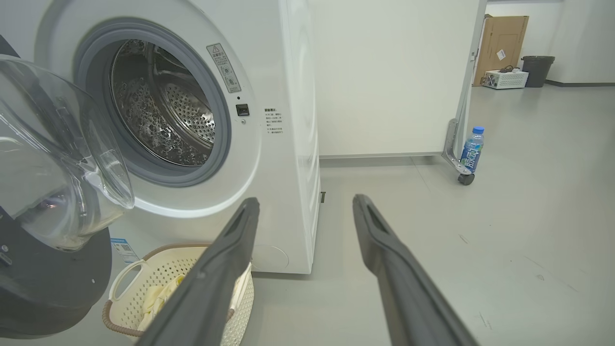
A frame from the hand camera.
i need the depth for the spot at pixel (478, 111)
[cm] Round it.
177 cm
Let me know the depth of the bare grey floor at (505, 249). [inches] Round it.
26 in
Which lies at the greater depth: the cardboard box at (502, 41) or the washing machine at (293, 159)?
The cardboard box
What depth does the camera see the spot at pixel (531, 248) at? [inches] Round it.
26 in
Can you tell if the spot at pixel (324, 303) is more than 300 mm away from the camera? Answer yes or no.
Yes
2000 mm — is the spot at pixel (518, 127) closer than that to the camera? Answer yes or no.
Yes
